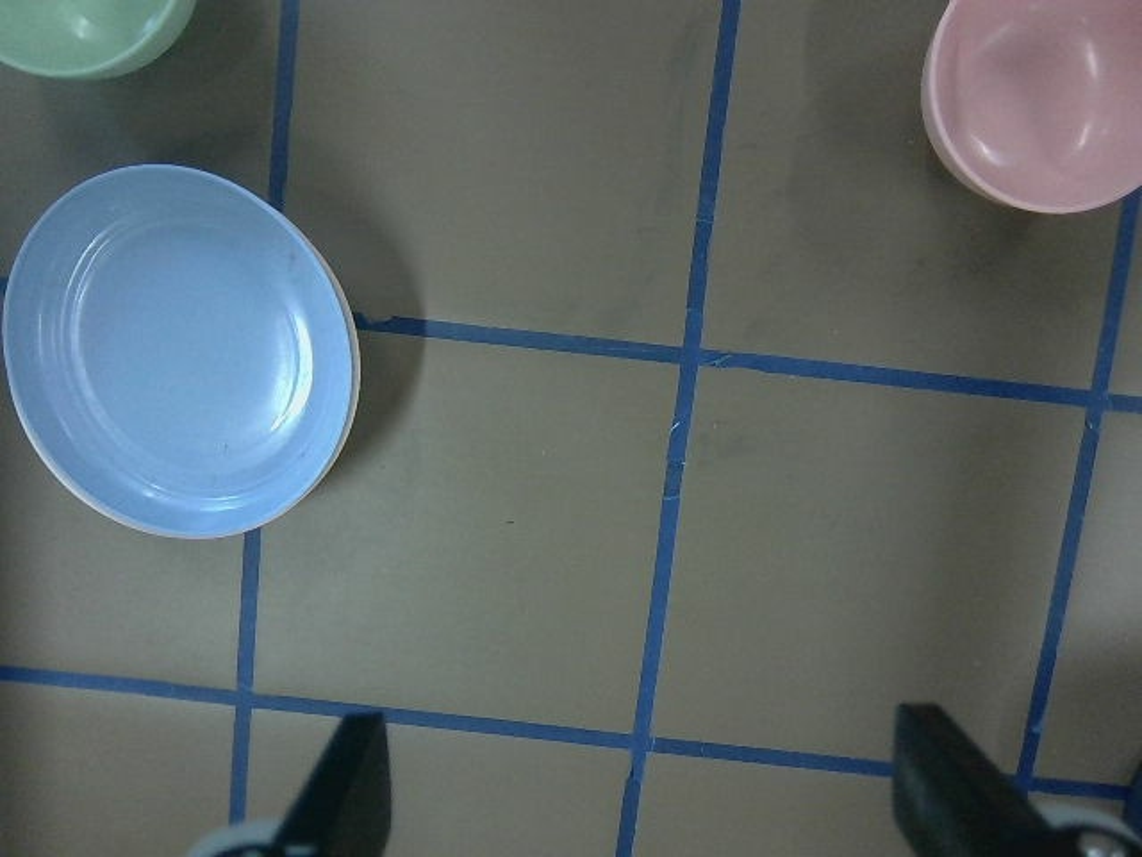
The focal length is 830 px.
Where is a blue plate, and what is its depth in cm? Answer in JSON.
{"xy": [181, 340], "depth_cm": 48.0}
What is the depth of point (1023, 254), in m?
0.473
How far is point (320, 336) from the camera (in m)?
0.473
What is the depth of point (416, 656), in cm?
51.0
